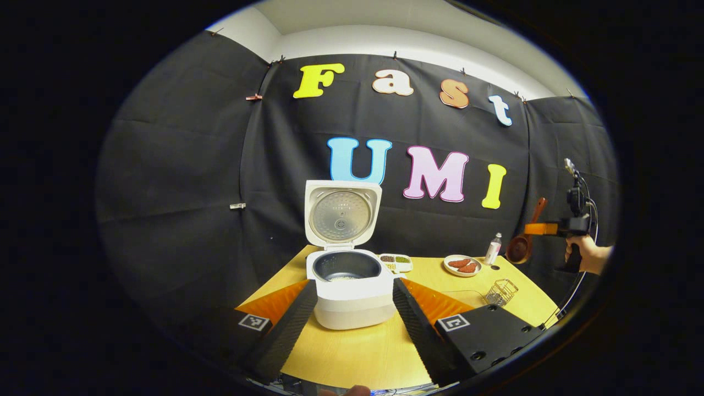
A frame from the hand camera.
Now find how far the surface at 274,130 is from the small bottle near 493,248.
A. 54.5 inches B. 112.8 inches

A

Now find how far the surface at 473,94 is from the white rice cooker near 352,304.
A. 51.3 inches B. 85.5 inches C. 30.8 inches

A

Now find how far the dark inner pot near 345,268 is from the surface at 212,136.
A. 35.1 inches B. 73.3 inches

A

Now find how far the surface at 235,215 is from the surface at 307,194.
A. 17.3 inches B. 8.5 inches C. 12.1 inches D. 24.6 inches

D

